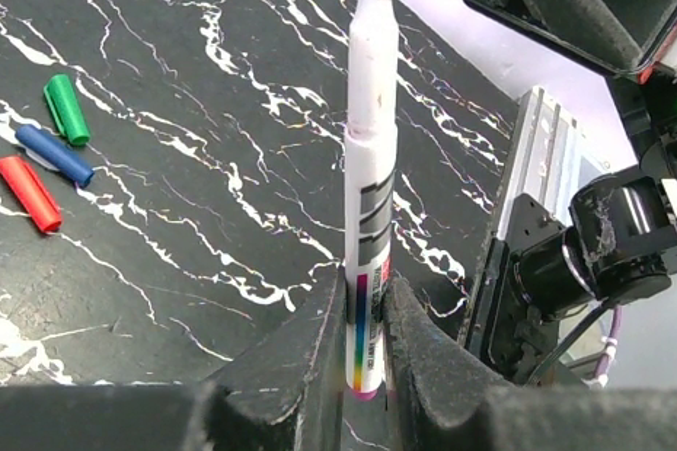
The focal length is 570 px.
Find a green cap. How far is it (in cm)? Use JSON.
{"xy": [58, 90], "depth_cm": 32.0}
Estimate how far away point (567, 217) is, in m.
0.595
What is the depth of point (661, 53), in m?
0.130
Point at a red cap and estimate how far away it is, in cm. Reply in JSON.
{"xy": [18, 172], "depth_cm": 28.7}
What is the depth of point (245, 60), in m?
0.432
